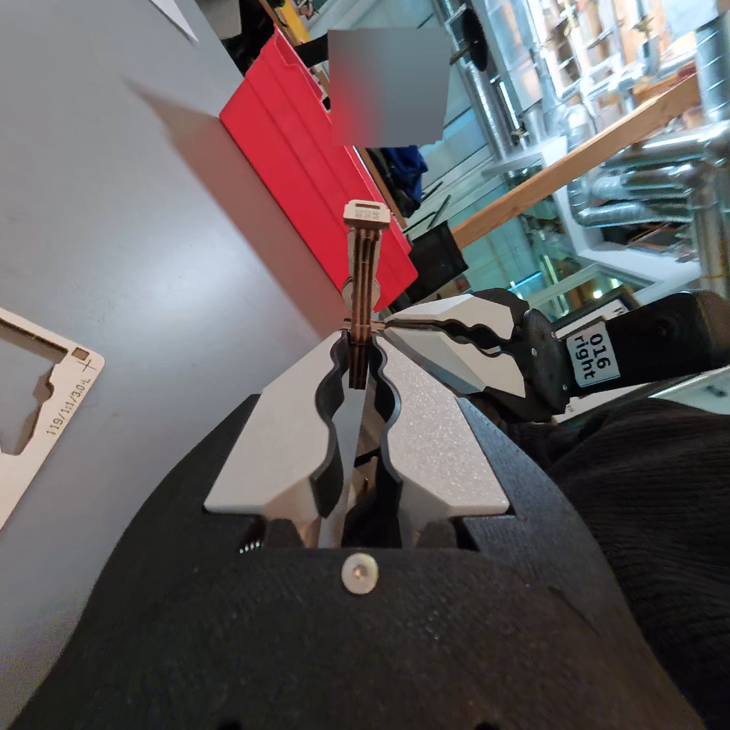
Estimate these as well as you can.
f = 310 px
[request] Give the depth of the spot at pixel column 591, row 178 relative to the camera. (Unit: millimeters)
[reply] Approximately 3297 millimeters.
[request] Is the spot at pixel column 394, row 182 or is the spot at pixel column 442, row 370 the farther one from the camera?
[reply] The farther one is the spot at pixel column 394, row 182.
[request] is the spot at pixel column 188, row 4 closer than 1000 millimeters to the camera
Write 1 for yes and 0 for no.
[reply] 1
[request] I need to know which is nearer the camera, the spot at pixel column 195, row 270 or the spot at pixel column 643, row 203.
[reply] The nearer one is the spot at pixel column 195, row 270.
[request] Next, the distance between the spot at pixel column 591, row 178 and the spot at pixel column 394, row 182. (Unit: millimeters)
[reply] About 3068 millimeters.
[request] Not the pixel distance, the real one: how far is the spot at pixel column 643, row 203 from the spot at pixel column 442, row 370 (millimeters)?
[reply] Approximately 3934 millimeters.
